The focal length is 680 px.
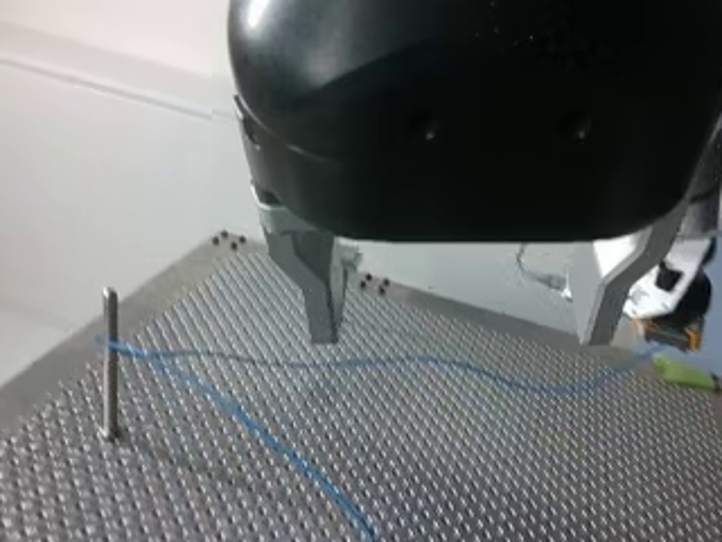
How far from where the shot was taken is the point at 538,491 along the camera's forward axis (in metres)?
0.697

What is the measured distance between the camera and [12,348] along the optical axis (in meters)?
1.860

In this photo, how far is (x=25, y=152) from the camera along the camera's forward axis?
68.20 inches

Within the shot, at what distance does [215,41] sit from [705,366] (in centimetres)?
128.0

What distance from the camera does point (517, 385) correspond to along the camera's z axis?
867mm

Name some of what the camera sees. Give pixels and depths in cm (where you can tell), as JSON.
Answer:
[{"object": "cable", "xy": [420, 360]}, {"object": "upright post", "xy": [109, 362], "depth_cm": 64.0}]

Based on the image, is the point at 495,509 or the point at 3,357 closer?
the point at 495,509

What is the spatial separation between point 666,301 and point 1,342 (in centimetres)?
172.8

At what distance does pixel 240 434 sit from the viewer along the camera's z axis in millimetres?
705

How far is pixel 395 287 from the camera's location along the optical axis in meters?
1.049

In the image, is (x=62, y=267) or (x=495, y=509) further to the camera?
(x=62, y=267)

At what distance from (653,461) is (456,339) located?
0.970ft

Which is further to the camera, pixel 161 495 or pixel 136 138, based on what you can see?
pixel 136 138

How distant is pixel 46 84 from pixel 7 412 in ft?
3.801

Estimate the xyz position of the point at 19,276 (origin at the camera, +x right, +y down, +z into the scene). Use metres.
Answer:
(-0.914, 0.017, 1.918)

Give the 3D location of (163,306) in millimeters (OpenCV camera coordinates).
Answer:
(-252, 45, 898)

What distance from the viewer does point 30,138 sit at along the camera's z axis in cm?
171.1

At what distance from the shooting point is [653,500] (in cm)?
71.2
